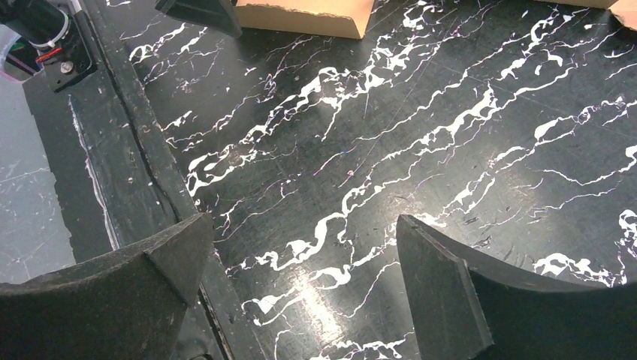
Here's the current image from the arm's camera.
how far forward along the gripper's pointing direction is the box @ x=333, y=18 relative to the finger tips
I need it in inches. 10.9 inches
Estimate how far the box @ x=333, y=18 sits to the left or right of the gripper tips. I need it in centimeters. 2.7 centimeters to the right
